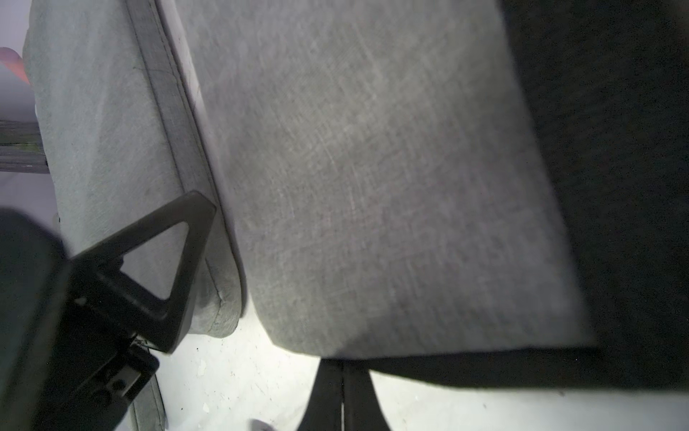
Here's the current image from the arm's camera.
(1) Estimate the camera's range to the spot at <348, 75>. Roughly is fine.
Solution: 0.07 meters
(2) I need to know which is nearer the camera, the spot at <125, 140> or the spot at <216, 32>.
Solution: the spot at <216, 32>
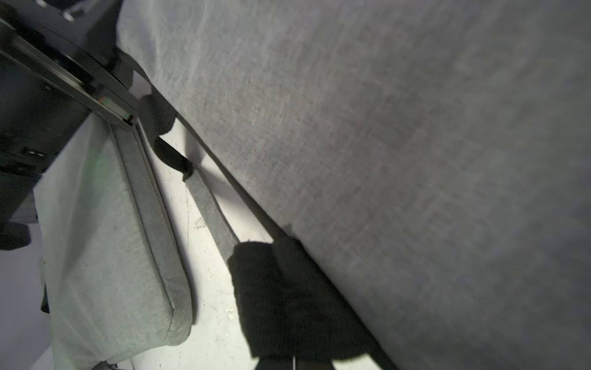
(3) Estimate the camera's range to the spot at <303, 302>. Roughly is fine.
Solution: 0.08 meters
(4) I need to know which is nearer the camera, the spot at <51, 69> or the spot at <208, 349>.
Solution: the spot at <51, 69>
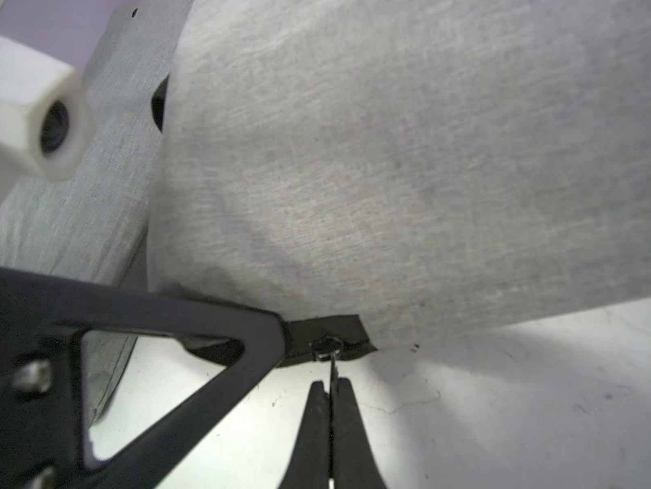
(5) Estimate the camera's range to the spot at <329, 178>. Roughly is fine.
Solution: 0.10 meters
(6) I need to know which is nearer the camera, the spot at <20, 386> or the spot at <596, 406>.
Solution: the spot at <20, 386>
